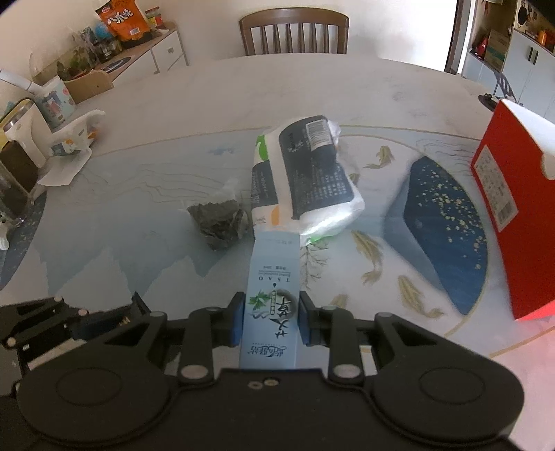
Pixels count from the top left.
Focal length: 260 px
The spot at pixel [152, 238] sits 240 mm from the camera.
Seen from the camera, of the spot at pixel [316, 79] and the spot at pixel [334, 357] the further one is the spot at pixel [316, 79].
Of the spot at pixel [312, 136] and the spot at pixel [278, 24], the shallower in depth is the spot at pixel [312, 136].
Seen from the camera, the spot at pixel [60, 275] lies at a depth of 228 mm.
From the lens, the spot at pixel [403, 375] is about 50 mm away.
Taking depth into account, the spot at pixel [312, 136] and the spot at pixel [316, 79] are 263 mm apart.
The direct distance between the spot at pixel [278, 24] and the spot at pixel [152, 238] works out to 1090 mm.
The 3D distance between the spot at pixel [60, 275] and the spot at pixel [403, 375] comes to 331 mm.
